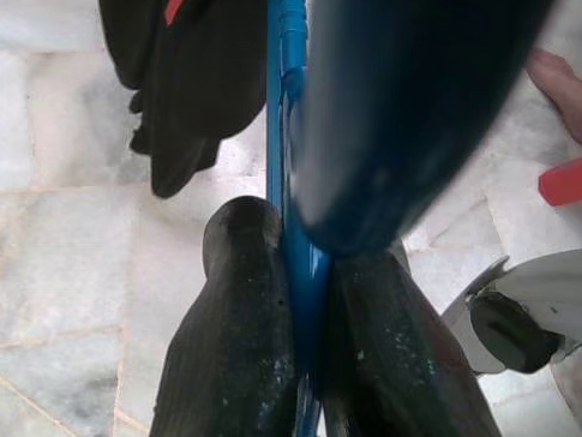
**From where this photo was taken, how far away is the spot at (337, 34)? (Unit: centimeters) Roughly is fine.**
Roughly 6 cm.

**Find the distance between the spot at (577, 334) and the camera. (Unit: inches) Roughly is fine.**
Roughly 14 in.

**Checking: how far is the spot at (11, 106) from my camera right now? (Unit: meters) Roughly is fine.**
Roughly 0.77 m.

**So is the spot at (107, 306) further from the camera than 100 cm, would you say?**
No.

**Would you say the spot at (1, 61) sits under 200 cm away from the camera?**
Yes.

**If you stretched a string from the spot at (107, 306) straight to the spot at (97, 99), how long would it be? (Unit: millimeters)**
Roughly 354 mm.

